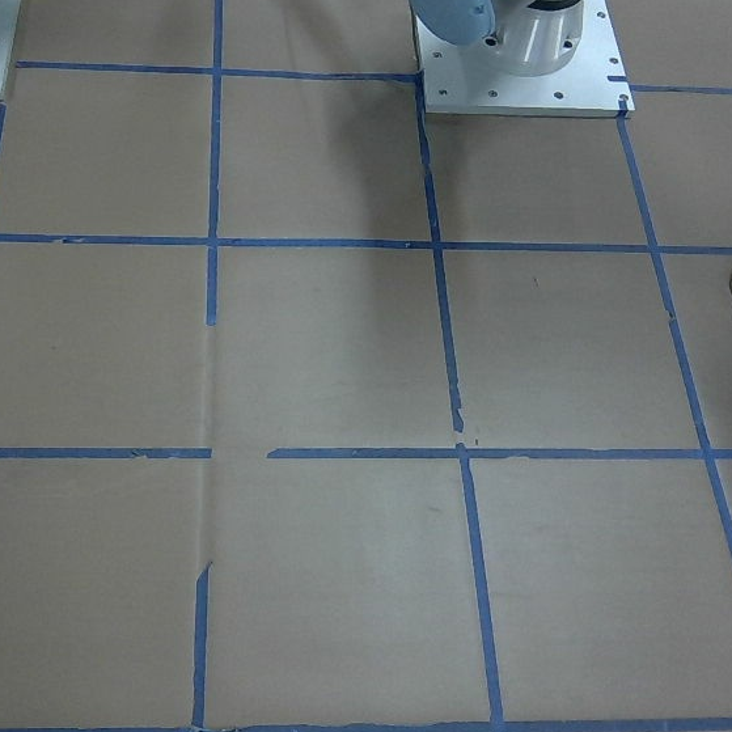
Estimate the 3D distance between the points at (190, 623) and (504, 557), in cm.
28.3
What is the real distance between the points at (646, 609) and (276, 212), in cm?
52.9
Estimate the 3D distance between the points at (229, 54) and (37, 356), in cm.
44.9
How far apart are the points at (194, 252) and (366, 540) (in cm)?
34.6
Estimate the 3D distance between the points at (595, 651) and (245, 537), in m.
0.32
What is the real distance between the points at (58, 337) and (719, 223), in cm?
72.7
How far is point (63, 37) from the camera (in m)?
1.11
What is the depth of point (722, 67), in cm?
113.8
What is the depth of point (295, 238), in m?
0.98
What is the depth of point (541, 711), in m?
0.75
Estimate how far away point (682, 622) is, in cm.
79.6
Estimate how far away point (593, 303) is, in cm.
95.3
